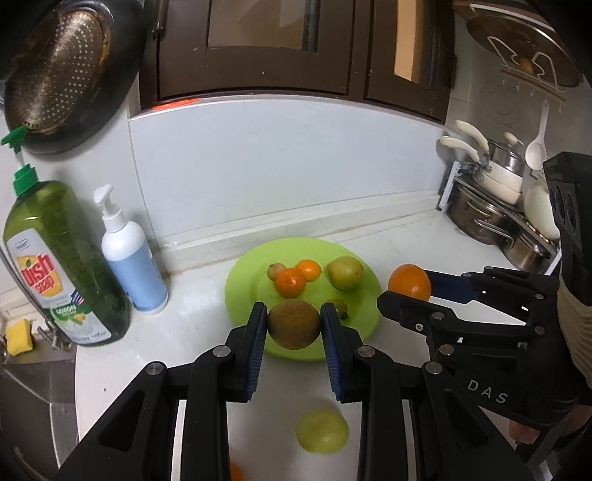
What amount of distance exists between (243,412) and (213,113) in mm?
352

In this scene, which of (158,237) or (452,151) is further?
(452,151)

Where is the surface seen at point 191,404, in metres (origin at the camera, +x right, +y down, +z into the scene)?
(-0.030, 0.045, 0.050)

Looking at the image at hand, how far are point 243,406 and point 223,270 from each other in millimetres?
215

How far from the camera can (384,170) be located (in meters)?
0.431

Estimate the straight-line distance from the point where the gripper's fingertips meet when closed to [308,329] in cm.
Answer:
2.7

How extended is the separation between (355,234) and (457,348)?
390 mm

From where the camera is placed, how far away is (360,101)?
1.241ft

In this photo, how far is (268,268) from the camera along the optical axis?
35.0cm

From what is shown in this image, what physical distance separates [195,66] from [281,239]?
324 mm

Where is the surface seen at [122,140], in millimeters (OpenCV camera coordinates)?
(-214, -138, 200)

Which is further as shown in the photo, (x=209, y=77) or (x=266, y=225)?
(x=266, y=225)

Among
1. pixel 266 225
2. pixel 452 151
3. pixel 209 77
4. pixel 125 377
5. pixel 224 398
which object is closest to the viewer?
pixel 224 398

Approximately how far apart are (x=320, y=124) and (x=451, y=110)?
0.519 metres

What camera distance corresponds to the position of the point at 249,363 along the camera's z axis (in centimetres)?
7.4

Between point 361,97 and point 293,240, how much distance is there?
1.069 feet

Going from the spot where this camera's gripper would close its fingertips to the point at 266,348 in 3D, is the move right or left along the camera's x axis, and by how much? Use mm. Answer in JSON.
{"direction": "left", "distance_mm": 30}

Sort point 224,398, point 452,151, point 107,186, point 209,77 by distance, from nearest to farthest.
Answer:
point 224,398 < point 107,186 < point 209,77 < point 452,151

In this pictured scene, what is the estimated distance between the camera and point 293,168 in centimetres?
34.3

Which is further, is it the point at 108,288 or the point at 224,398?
the point at 108,288

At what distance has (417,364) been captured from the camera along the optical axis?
237 millimetres

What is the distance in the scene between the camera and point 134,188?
0.245m

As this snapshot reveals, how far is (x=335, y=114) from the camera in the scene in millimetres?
309

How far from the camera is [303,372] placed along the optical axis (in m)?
0.234

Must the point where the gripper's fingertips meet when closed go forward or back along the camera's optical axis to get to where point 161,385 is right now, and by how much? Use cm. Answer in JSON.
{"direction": "back", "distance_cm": 7.5}

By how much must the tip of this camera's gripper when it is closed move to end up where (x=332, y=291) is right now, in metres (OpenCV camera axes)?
(0.057, 0.025, 0.196)

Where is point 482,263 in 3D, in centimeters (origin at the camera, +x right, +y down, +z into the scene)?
(45.8, 2.9, 40.7)
